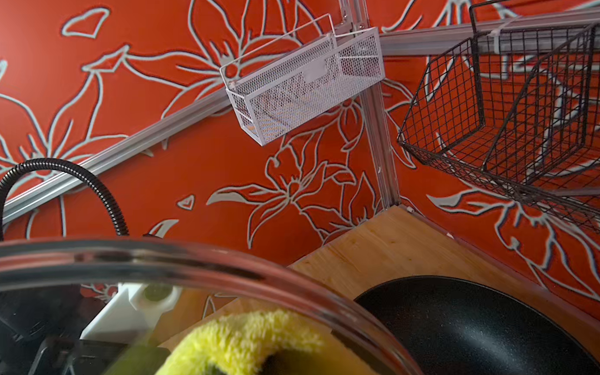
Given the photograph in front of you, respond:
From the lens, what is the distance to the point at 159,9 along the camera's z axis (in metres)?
0.487

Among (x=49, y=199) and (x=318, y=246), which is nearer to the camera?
(x=49, y=199)

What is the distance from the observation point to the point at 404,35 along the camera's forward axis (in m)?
0.541

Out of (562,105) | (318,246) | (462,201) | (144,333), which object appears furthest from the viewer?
(318,246)

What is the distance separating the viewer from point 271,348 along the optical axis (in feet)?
0.240

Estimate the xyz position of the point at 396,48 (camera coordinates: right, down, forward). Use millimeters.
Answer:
(167, -235, 566)

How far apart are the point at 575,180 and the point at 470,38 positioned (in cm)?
22.5

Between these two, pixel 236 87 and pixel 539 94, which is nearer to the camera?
pixel 539 94

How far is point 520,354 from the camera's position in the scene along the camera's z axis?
45.9 cm

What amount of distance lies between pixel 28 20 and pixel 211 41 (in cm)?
30.5

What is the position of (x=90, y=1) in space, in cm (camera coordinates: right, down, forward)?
(-35.5, -29.6, 43.4)

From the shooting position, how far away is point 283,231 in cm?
77.2

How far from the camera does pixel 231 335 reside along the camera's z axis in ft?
0.235

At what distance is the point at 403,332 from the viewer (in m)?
0.526

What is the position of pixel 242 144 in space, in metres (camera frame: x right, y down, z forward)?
(-0.133, -0.092, 0.646)

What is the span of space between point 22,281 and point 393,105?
0.720m

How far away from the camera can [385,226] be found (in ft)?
2.575

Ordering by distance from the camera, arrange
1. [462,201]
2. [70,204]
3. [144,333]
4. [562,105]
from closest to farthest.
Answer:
[144,333] → [562,105] → [70,204] → [462,201]

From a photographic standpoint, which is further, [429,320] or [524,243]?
[524,243]

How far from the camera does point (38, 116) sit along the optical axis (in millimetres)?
449

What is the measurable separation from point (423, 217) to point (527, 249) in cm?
22.6

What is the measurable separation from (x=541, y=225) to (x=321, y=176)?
15.98 inches

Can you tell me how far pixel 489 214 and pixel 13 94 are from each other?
879 millimetres
